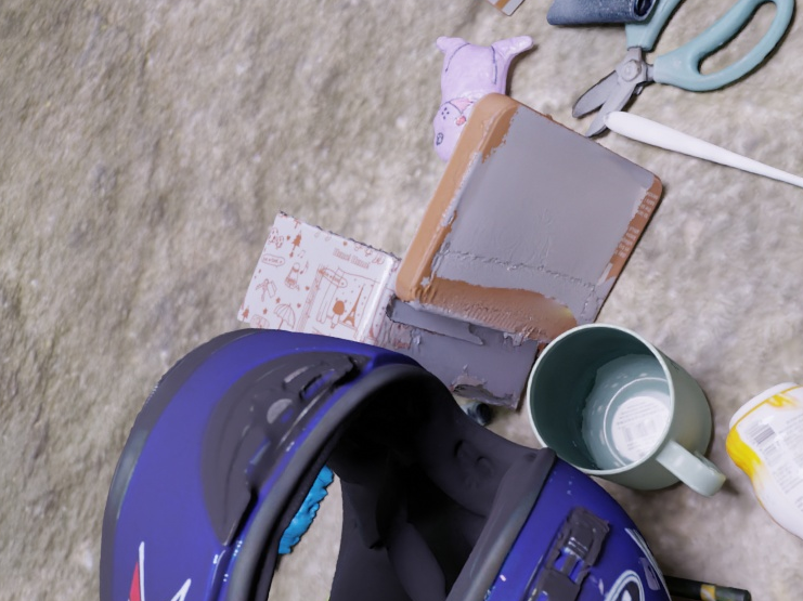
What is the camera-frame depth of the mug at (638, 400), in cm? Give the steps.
Opposite edges: (539, 357), (725, 481)
Physical span across the line of sight ≈ 12.9 cm
Span in the image = √((725 − 539)² + (481 − 357)²) = 224 px
Focal length ≈ 990 px
Distance = focal length × physical span / span in the image = 990 × 12.9 / 224 = 57.0 cm
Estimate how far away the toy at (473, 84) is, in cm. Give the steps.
Opposite edges: (445, 36), (445, 162)
Physical span across the line of sight ≈ 9.7 cm
Span in the image = 162 − 36 = 126 px
Distance = focal length × physical span / span in the image = 990 × 9.7 / 126 = 76.2 cm
